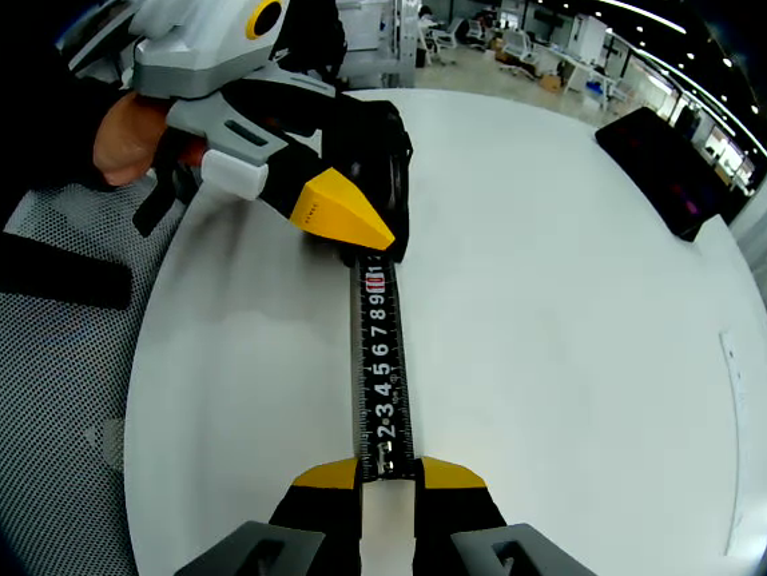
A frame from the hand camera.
Prompt: I'd like to know the width of the tape measure at pixel (384, 432).
Response: 0.023 m.

